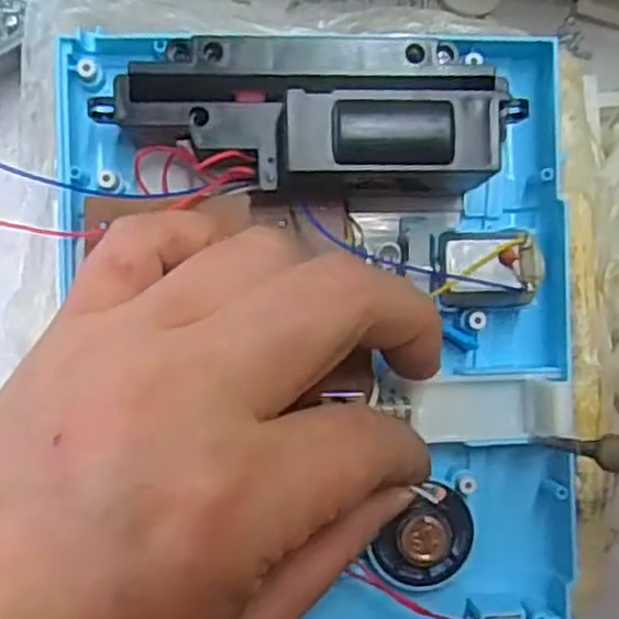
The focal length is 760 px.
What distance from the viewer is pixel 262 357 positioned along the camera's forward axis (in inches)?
5.83

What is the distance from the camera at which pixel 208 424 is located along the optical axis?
0.461 ft

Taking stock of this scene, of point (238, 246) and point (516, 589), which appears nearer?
point (238, 246)

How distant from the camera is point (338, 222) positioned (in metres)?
0.204

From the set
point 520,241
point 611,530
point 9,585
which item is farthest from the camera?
point 611,530

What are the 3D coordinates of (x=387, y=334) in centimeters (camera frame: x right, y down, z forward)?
(1.7, 0.6, 16.9)

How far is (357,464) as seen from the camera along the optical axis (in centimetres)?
15.5

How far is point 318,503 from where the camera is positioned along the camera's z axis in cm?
14.7

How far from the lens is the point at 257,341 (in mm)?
148

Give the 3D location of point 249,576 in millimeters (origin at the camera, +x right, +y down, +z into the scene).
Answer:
(-11, 49, 139)

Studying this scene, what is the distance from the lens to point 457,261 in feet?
0.645

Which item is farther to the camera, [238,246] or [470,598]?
[470,598]

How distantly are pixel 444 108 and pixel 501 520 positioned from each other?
0.382ft

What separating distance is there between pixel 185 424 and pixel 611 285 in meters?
0.128

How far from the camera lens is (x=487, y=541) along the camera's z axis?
214 mm

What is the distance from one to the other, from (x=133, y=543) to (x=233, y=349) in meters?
0.039

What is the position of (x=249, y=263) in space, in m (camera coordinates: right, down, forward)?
(-0.013, -0.010, 0.165)

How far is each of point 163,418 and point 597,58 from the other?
193 mm

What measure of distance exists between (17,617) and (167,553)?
0.105ft

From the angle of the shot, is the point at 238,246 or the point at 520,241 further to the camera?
the point at 520,241

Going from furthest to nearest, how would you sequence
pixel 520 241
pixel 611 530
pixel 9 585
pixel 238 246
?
pixel 611 530 > pixel 520 241 > pixel 238 246 > pixel 9 585

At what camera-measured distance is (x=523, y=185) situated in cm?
21.3

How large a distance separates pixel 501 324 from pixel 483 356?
0.035 ft
